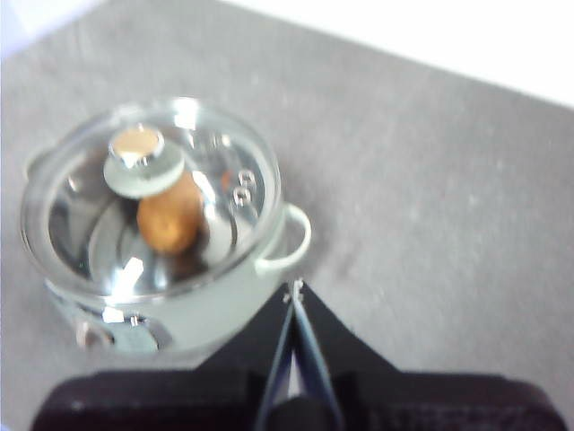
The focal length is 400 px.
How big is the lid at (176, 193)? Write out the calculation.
Real size ≈ 23.6 cm
Edges: (21, 225), (278, 172)
Size in the image = √((278 − 21)² + (225 − 172)²) = 262 px
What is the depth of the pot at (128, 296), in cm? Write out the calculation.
Real size ≈ 22.6 cm
Edges: (47, 288), (277, 166)
Size in the image = √((277 − 47)² + (288 − 166)²) = 260 px
Depth = focal length × real size / size in the image = 400 × 22.6 / 260 = 34.8 cm
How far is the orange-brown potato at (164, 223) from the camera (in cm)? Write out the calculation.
Real size ≈ 7.0 cm
Edges: (143, 237), (201, 200)
Size in the image = √((201 − 143)² + (237 − 200)²) = 69 px
Depth = focal length × real size / size in the image = 400 × 7.0 / 69 = 40.6 cm
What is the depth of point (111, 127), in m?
0.439
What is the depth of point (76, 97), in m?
0.680
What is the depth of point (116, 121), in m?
0.440
